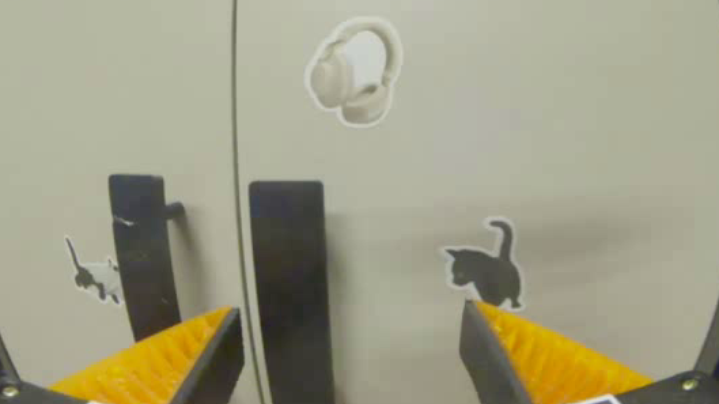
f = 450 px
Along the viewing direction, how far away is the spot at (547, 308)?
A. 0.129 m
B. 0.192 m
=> B
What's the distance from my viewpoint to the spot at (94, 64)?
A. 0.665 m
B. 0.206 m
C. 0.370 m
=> B
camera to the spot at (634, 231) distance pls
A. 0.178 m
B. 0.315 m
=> A
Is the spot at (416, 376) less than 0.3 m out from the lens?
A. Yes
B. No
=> A
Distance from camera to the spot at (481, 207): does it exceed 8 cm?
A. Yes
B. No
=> A
